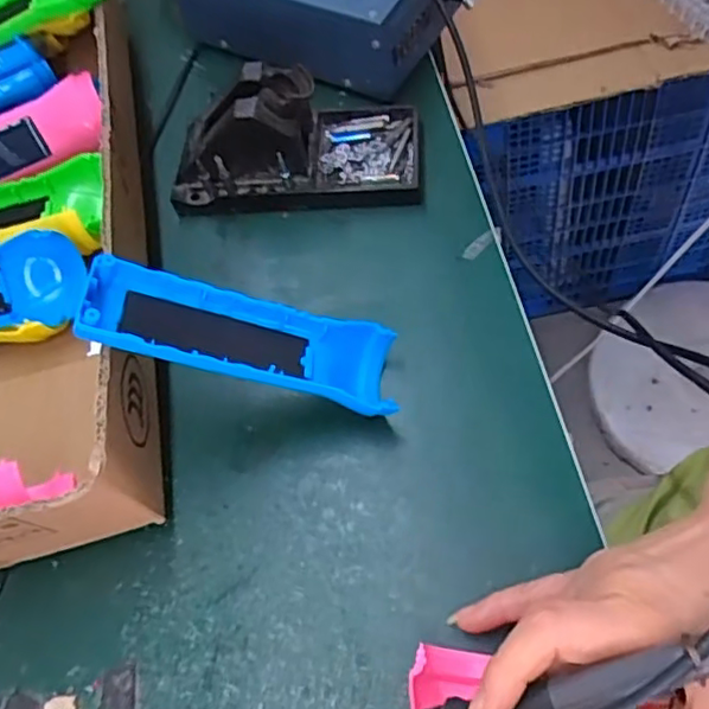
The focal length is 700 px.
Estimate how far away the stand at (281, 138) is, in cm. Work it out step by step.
Edges: (184, 143), (420, 132)
Physical size ≈ 14.8 cm
Size in the image = √((420 − 184)² + (143 − 132)²) = 236 px
Distance from the camera = focal length × physical size ÷ size in the image = 700 × 14.8 ÷ 236 = 43.9 cm
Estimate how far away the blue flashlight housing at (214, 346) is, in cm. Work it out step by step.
Edges: (75, 319), (397, 405)
Physical size ≈ 16.5 cm
Size in the image = √((397 − 75)² + (405 − 319)²) = 333 px
Distance from the camera = focal length × physical size ÷ size in the image = 700 × 16.5 ÷ 333 = 34.7 cm
